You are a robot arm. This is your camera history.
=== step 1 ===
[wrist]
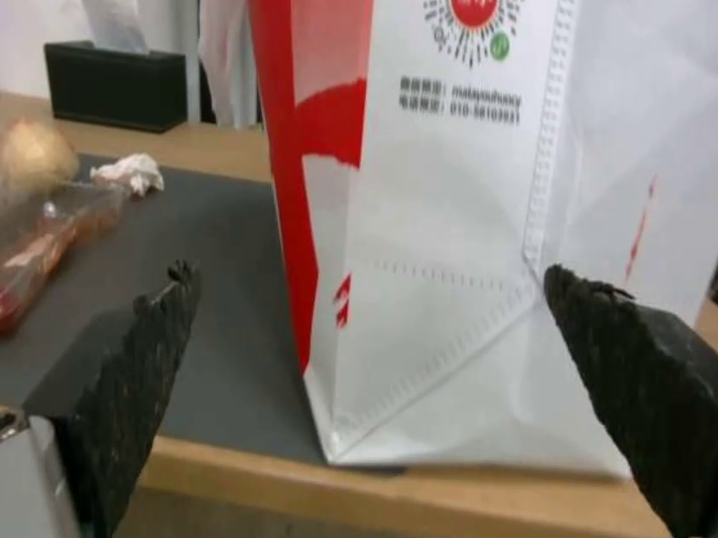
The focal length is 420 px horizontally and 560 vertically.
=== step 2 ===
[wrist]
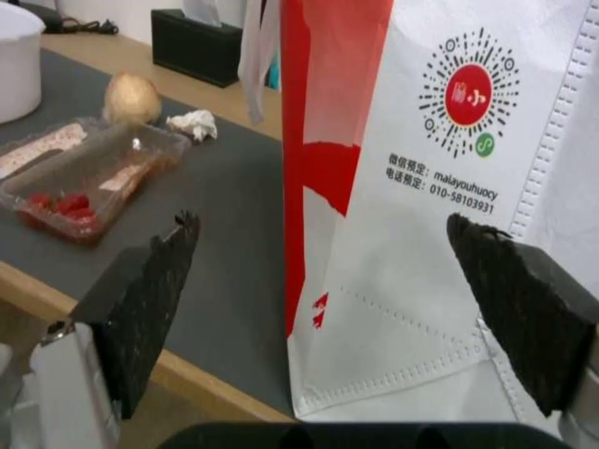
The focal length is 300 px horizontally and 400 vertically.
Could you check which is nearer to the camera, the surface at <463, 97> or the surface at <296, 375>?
the surface at <463, 97>
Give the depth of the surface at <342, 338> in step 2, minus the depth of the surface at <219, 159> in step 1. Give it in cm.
-47.0 centimetres
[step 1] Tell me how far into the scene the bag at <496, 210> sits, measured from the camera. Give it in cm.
~21.0 centimetres
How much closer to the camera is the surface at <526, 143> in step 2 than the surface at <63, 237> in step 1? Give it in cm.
21.4 centimetres
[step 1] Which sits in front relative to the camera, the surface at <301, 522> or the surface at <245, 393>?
the surface at <301, 522>
